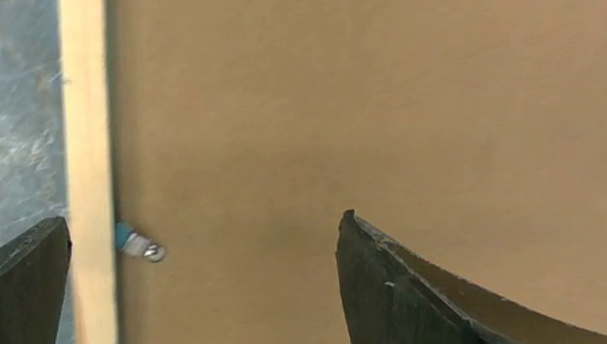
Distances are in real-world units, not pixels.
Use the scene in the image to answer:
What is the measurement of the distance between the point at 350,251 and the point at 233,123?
3.35 inches

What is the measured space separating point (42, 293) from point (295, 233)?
0.396 ft

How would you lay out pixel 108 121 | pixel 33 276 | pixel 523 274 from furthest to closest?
pixel 523 274 > pixel 108 121 > pixel 33 276

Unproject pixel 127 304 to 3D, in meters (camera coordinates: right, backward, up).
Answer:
(-0.066, -0.213, -0.050)

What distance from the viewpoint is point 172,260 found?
214 mm

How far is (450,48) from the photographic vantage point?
22.6 centimetres

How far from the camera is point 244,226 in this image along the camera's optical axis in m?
0.219

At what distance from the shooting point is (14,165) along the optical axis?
19.7 cm

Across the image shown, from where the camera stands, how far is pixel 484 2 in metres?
0.225

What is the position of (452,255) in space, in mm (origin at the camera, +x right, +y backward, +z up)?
(58, -249, -34)

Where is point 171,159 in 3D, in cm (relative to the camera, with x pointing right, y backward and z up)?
(-4.8, -20.5, 0.5)

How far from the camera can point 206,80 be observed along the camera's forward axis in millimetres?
202

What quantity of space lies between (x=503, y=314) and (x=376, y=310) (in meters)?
0.032

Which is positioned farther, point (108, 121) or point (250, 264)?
point (250, 264)

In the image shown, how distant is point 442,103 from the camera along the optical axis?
0.230 meters

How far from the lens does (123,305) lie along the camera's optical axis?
213 mm

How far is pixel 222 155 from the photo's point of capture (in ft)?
0.688

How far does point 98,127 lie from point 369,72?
0.099 m

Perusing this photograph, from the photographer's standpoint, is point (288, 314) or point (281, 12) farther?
point (288, 314)

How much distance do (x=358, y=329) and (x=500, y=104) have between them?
0.138m

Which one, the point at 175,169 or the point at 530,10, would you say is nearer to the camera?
the point at 175,169

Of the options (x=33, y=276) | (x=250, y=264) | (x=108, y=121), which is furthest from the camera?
(x=250, y=264)

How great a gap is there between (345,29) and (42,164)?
119mm
